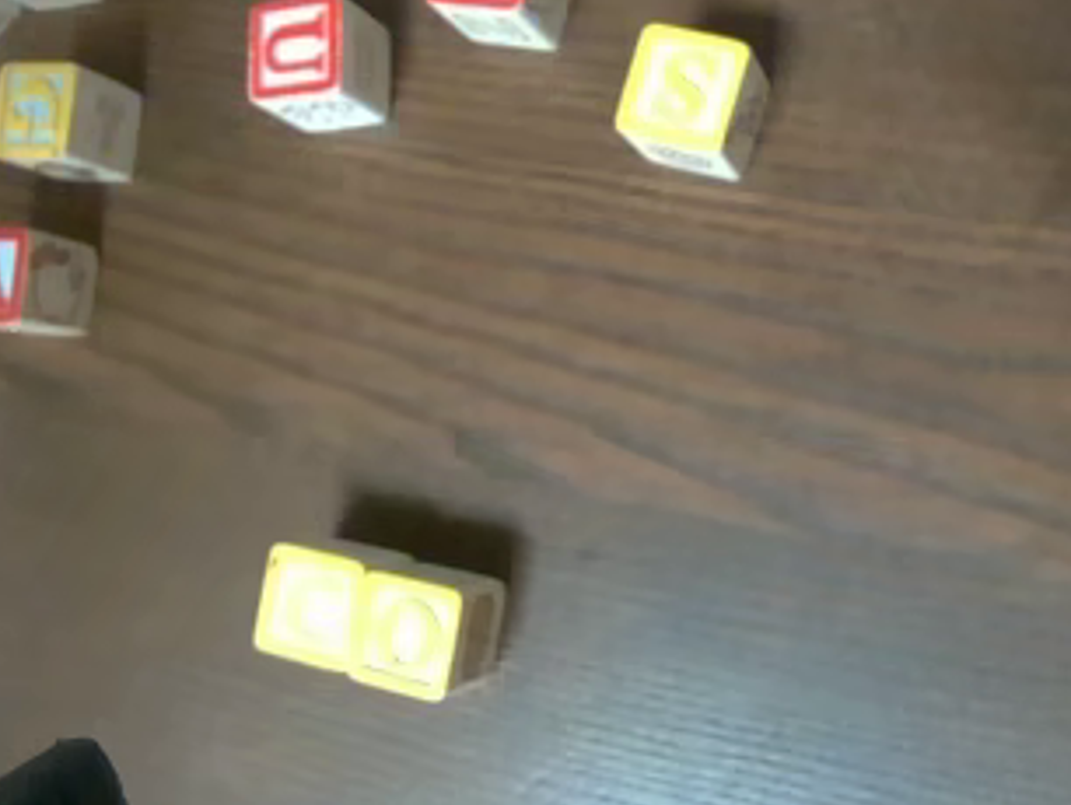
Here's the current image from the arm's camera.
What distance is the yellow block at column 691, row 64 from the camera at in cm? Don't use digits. Twenty-nine centimetres
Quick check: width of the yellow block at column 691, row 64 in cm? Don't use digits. Three centimetres
